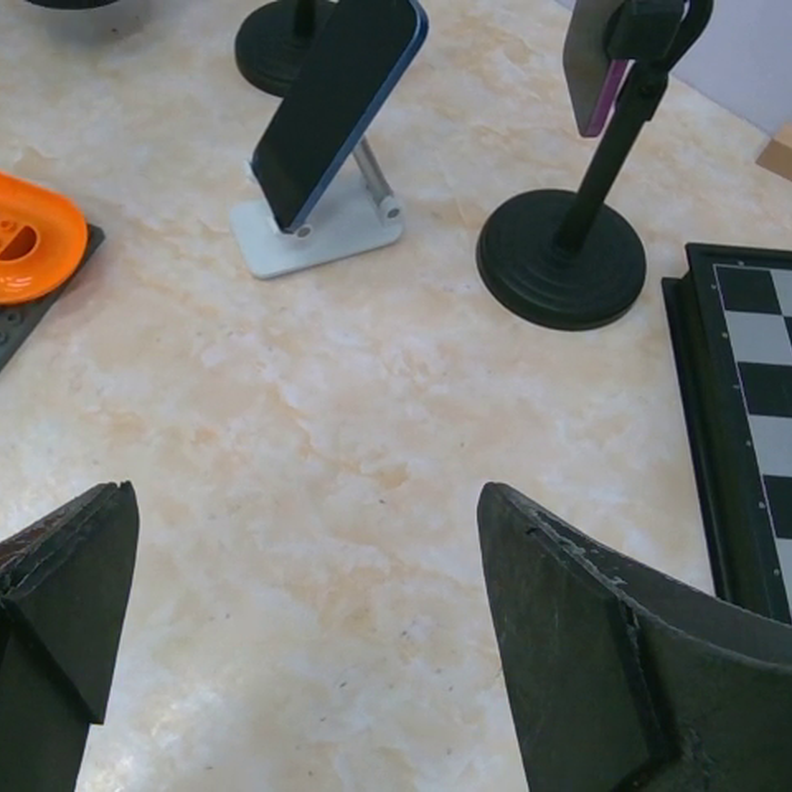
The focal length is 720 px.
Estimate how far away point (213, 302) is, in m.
0.467
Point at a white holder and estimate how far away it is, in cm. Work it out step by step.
Location: (353, 226)
Opposite edges: (246, 260), (388, 185)
Size in the image = sqrt((388 - 246)^2 + (260 - 185)^2) = 161 px
Actual size ≈ 10.7 cm
Distance = focal length * actual size / size in the image = 720 * 10.7 / 161 = 47.9 cm
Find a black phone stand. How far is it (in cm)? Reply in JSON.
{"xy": [266, 58], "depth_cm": 56.3}
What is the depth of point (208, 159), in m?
0.528
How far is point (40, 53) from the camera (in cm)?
58.1
